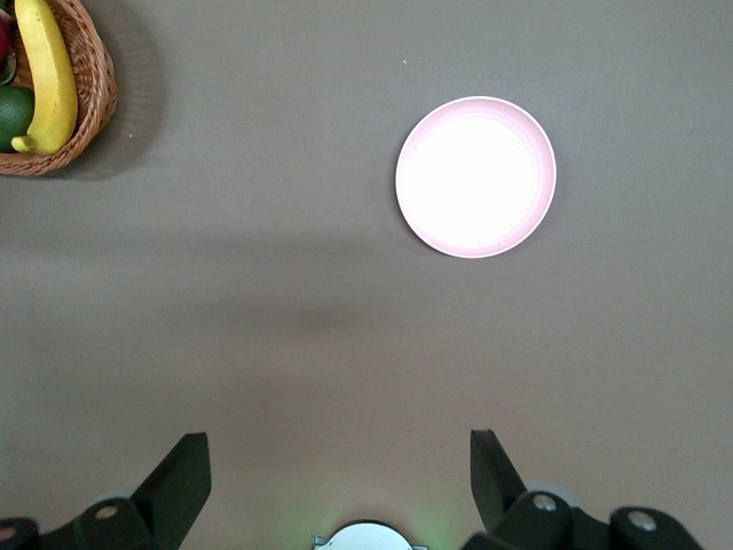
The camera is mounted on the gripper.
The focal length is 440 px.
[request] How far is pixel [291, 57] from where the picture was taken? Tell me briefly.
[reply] Estimated at 55.4 cm.
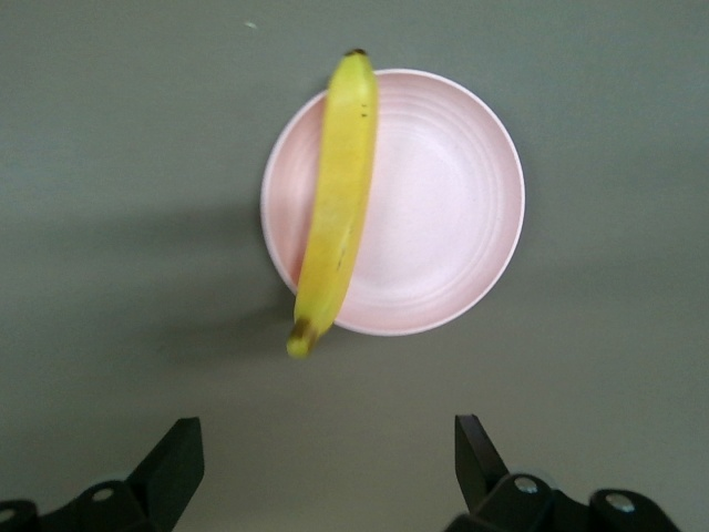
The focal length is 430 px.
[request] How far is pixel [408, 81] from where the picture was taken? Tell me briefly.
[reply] Estimated at 30.8 cm.
